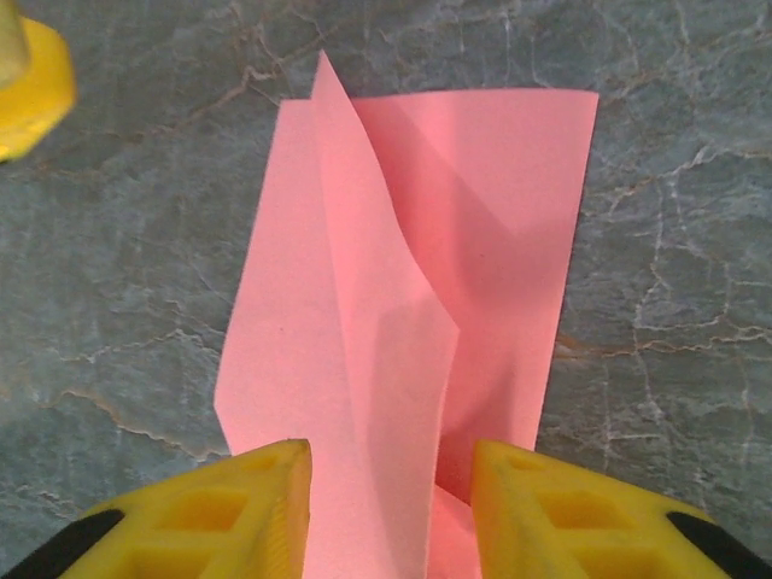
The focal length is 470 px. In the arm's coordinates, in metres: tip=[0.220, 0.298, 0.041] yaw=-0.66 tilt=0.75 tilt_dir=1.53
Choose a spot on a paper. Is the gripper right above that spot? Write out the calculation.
Paper: at (398, 265)
Spot straight below the gripper: (440, 442)
Gap right in the image ≈ -0.011 m
Gap up in the image ≈ 0.045 m
Image right, in the arm's axes = (cos(yaw), sin(yaw)) = (cos(-0.66), sin(-0.66)) = (0.790, -0.613)
Image up, in the arm's axes = (-sin(yaw), cos(yaw)) = (0.613, 0.790)
Move = gap right · image right + gap up · image up = -0.011 · (0.790, -0.613) + 0.045 · (0.613, 0.790) = (0.019, 0.042) m
Target = tip + move = (0.220, 0.298) + (0.019, 0.042) = (0.239, 0.340) m
Distance to move = √(0.019² + 0.042²) = 0.046 m
Lined up (within 0.02 m)? 0.046 ≥ 0.02, so no
